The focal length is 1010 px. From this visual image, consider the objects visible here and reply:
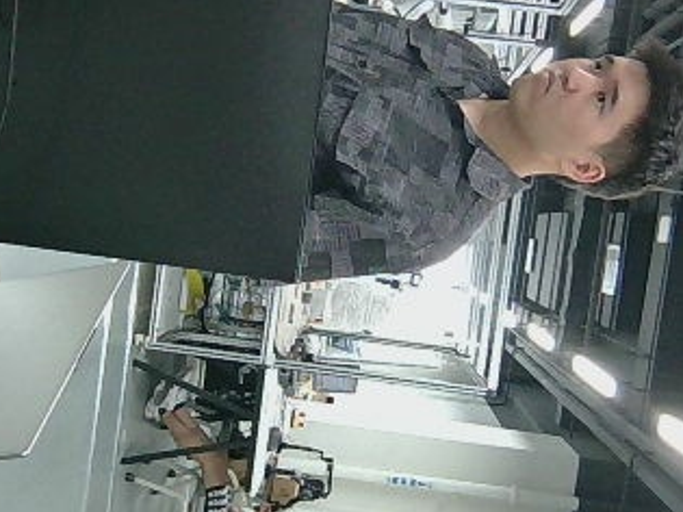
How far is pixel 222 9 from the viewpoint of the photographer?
0.77m

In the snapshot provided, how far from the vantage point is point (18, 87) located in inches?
31.04

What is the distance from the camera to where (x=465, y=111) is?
48.80 inches

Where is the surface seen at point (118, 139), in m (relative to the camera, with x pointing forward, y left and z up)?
(0.782, 0.174, 0.090)

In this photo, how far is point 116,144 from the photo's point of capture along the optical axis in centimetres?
78.3

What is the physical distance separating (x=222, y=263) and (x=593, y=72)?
58.9cm

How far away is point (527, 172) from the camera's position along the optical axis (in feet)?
4.09

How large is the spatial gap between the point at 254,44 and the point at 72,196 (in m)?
0.19

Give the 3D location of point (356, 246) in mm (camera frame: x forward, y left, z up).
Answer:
(1217, -18, 12)

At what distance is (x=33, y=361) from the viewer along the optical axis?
0.87 meters

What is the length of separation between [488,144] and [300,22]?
517mm

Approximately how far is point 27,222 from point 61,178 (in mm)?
47

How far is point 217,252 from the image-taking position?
785mm

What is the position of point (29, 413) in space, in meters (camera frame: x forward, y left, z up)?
(0.820, 0.258, -0.130)

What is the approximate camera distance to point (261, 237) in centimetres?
78.0

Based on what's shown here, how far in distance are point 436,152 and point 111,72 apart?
0.53 m

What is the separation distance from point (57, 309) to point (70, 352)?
0.07m

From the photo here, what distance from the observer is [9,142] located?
2.603ft
